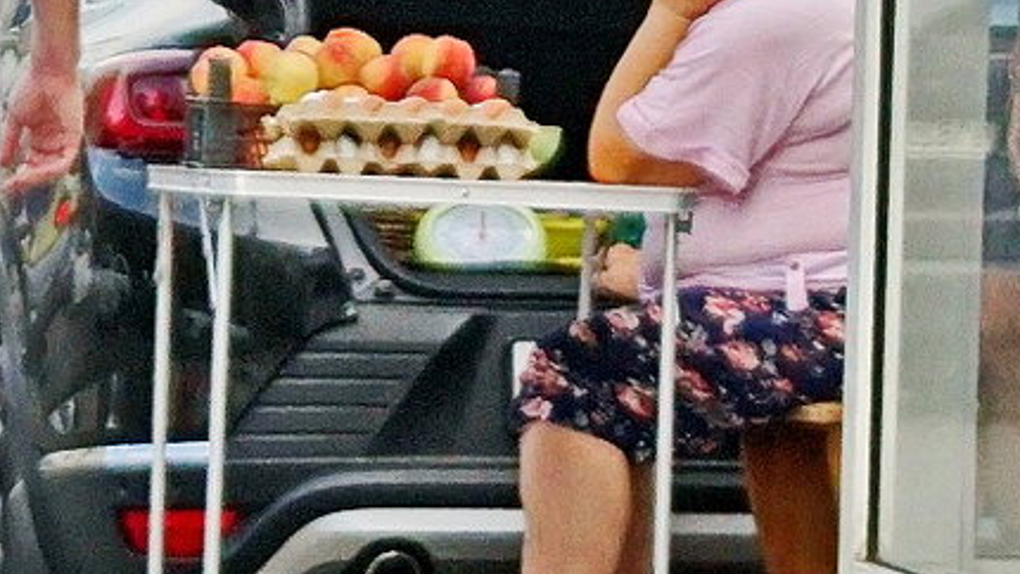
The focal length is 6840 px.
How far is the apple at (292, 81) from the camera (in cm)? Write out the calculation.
Opposite edges: (289, 46), (289, 105)
True size ≈ 8.8 cm
Apparent size = 105 - 46 = 59 px
Depth = focal length * true size / apparent size = 6840 * 8.8 / 59 = 1020.2 cm
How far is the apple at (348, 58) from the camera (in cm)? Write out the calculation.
Opposite edges: (314, 57), (380, 57)
True size ≈ 10.3 cm
Apparent size = 380 - 314 = 66 px
Depth = focal length * true size / apparent size = 6840 * 10.3 / 66 = 1067.5 cm
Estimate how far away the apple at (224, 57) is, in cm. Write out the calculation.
Opposite edges: (189, 78), (250, 78)
True size ≈ 9.2 cm
Apparent size = 250 - 189 = 61 px
Depth = focal length * true size / apparent size = 6840 * 9.2 / 61 = 1031.6 cm
